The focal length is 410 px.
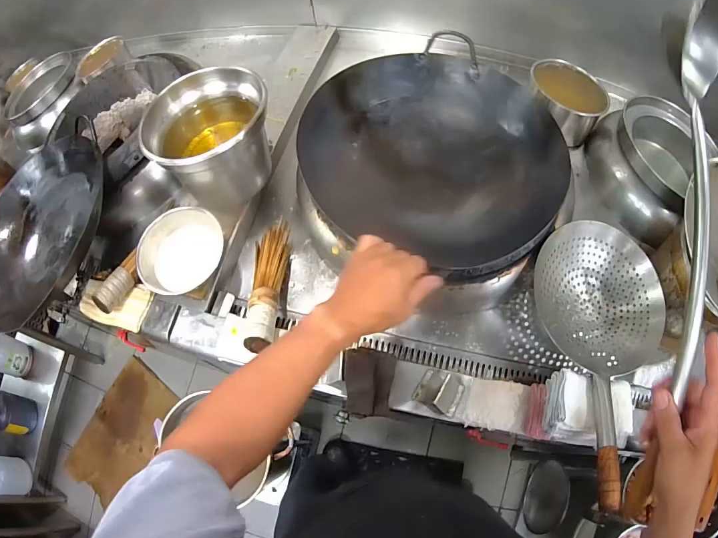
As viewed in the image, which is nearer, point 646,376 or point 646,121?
point 646,376

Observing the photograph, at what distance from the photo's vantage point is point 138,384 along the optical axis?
1.388 m

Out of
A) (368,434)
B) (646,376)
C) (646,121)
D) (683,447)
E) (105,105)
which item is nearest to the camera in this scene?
(683,447)

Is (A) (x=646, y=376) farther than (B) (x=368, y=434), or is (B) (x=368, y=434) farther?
(B) (x=368, y=434)

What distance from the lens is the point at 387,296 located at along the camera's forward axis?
1.465 feet

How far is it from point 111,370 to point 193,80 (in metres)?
1.365

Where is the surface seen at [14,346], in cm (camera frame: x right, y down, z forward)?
(-144.1, 30.2, 124.9)

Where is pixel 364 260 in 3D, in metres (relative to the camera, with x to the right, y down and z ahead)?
(0.007, -0.010, 0.468)

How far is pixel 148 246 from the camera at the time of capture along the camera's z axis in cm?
69.7

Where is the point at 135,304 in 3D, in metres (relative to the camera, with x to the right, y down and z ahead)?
(-0.430, 0.064, 0.709)

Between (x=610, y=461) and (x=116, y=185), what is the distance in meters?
1.054

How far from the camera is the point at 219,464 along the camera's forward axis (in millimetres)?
343

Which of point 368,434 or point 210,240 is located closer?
point 210,240

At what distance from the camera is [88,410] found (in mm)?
1419

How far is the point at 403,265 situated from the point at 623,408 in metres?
0.442

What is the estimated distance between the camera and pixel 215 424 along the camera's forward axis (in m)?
0.348

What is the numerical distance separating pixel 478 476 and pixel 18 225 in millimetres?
1586

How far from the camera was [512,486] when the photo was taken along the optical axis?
1.227 meters

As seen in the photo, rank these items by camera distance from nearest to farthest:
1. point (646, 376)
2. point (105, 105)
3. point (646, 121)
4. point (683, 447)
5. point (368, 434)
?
point (683, 447) → point (646, 376) → point (646, 121) → point (105, 105) → point (368, 434)

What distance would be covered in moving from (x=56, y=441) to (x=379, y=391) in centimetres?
168.7

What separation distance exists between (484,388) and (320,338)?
1.084 ft

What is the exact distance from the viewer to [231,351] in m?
0.670

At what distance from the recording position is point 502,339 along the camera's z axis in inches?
27.98
